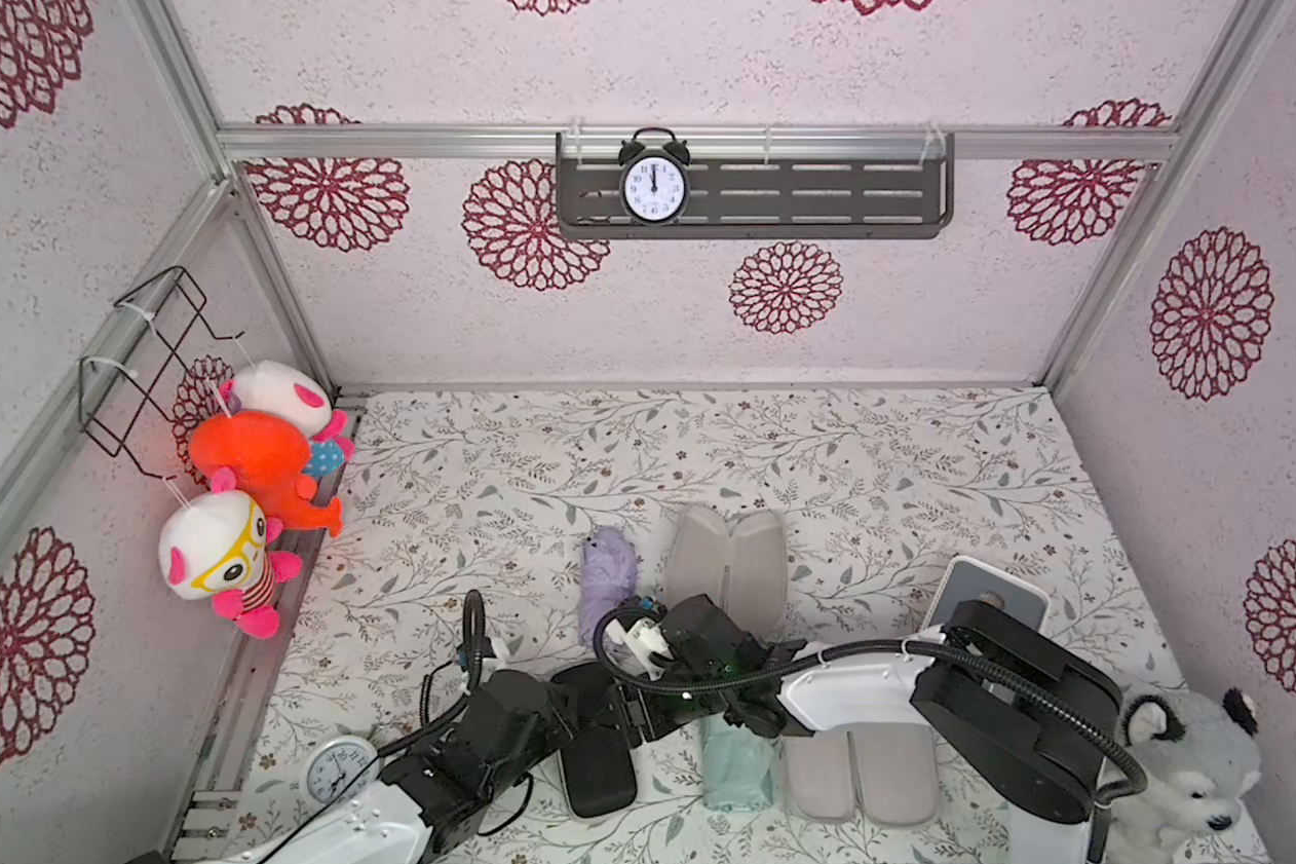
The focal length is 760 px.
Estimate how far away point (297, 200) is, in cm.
102.2
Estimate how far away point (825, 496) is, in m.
1.107
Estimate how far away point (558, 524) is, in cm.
107.6
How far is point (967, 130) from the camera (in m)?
0.944
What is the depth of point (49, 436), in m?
0.684
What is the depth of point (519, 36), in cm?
86.9
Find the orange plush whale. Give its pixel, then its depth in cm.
(245, 445), 91.4 cm
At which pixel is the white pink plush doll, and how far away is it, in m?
(275, 388), 0.955 m
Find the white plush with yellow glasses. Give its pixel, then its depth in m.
(216, 547), 0.810 m
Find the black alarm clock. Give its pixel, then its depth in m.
(654, 163), 0.909 m
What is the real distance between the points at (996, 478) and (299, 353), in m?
1.076
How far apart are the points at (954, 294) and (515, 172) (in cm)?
66.8
